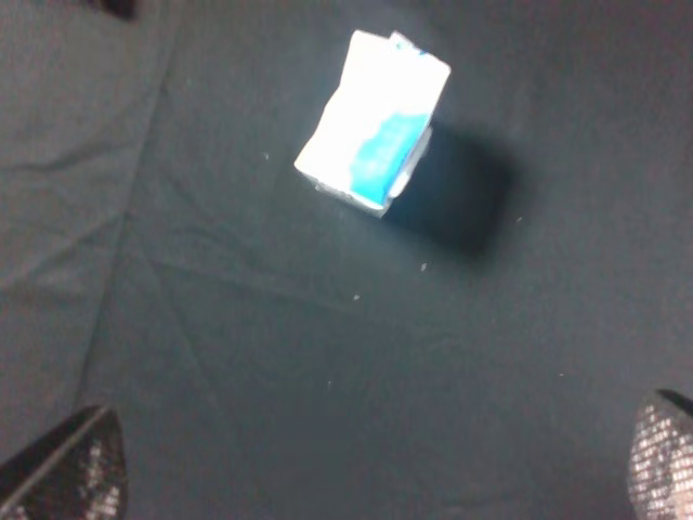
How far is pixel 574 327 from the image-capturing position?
35.9 centimetres

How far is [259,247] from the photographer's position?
0.368m

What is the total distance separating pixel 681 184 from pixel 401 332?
171mm

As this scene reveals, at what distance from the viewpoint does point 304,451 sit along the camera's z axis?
0.366m

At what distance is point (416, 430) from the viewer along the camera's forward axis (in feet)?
1.192

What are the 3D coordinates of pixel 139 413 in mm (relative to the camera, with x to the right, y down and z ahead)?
(-115, 84, 371)

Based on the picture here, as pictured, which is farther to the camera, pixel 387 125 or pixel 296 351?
pixel 296 351

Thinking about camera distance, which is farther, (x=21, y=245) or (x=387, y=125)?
(x=21, y=245)

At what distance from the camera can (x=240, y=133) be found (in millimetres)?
368

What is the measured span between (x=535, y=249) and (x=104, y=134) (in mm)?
250

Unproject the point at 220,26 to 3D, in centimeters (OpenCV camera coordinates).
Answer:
(-6.9, -13.3, 36.9)

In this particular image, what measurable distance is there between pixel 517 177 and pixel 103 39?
0.804 feet

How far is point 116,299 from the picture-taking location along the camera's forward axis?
372 mm

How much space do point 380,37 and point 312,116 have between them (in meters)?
0.058

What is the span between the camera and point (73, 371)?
37.3 cm

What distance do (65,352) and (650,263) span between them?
32.8cm

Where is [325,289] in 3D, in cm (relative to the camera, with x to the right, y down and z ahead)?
(-1.0, 1.4, 36.6)

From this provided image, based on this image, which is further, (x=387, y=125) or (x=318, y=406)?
(x=318, y=406)

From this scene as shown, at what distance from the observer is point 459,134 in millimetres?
362

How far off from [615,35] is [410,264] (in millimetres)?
167

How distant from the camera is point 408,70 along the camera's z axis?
10.35 inches
